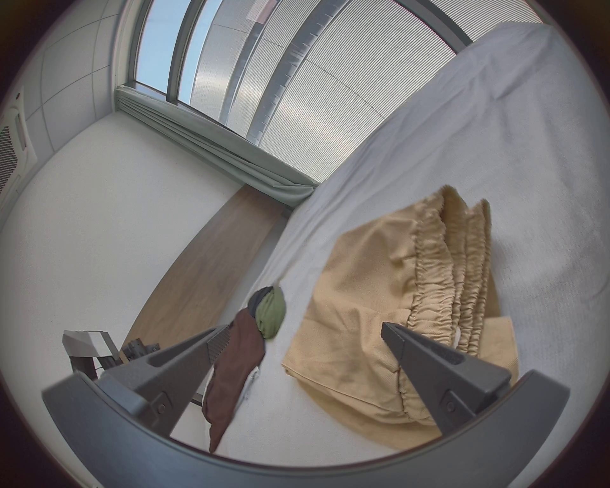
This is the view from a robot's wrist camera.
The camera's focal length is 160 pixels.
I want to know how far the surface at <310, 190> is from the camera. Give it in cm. ~115.3cm
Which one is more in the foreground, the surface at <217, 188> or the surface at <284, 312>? The surface at <284, 312>
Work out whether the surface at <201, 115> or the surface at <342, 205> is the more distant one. The surface at <201, 115>
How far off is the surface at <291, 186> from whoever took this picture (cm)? ~115.7cm
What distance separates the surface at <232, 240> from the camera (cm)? ~103.5cm
